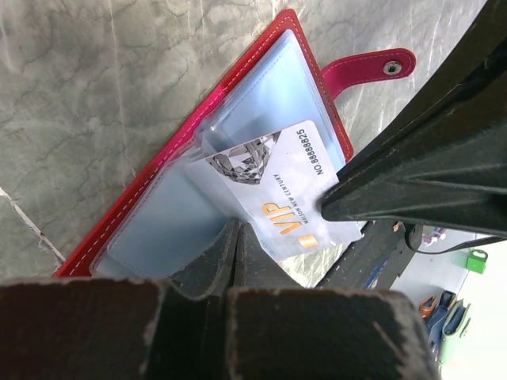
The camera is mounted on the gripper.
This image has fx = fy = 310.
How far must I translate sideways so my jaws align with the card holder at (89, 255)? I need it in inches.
Around 2.0in to the left.
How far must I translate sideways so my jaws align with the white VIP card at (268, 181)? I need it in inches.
Around 0.5in to the right.
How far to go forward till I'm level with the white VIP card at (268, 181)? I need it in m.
Around 0.005m forward.
